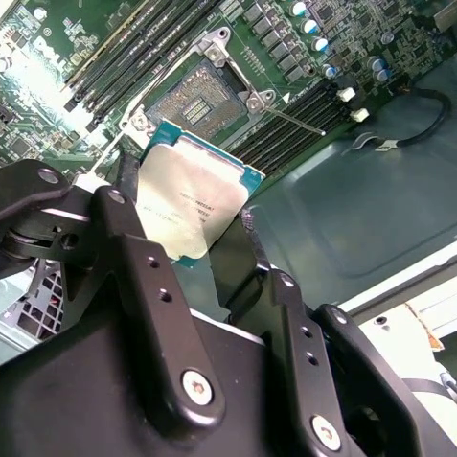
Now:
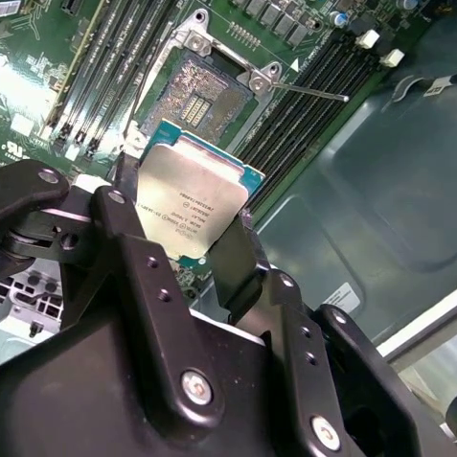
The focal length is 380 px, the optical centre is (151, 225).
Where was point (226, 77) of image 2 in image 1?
[230, 90]
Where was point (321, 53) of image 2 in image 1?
[309, 94]
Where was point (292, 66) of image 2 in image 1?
[284, 98]
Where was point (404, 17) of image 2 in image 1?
[375, 86]
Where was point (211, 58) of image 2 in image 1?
[222, 71]
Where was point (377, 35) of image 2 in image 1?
[354, 93]
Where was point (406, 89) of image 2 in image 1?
[364, 142]
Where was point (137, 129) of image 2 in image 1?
[142, 112]
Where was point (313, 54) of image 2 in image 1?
[302, 93]
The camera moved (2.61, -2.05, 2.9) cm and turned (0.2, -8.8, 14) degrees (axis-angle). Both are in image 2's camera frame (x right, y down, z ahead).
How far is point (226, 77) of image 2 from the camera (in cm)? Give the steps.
Match in image 1: (230, 90)
Lens distortion: small
With the camera's turn undone = (230, 90) rotated by (-0.2, 8.8, -14) degrees = (256, 63)
Parallax in x = 256 - 226 = 30 px
Pixels from centre = 256 - 151 = 105 px
Depth = (focal length × move right - pixels from centre × move ahead) / parallax = (380 × 2.61 - 105 × 2.9) / 30 = (991.8 - 304.5) / 30 = 687.3 / 30 = 22.9 cm
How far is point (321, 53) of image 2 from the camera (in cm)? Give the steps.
Match in image 1: (309, 94)
Lens distortion: small
With the camera's turn undone = (309, 94) rotated by (-0.2, 8.8, -14) degrees = (341, 42)
Parallax in x = 341 - 321 = 20 px
Pixels from centre = 341 - 151 = 190 px
Depth = (focal length × move right - pixels from centre × move ahead) / parallax = (380 × 2.61 - 190 × 2.9) / 20 = (991.8 - 551) / 20 = 440.8 / 20 = 22.0 cm
